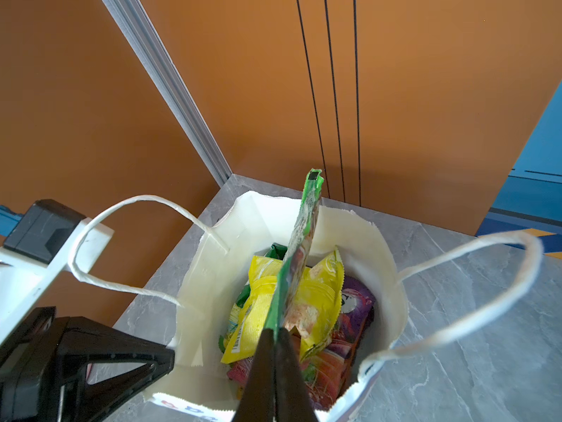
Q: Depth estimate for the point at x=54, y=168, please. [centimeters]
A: 41 centimeters
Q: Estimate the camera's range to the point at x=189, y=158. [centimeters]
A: 62 centimeters
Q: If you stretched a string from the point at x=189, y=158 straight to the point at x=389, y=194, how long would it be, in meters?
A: 0.49 meters
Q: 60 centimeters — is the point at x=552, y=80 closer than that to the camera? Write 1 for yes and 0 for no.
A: 1
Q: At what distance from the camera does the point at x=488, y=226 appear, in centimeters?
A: 41 centimeters
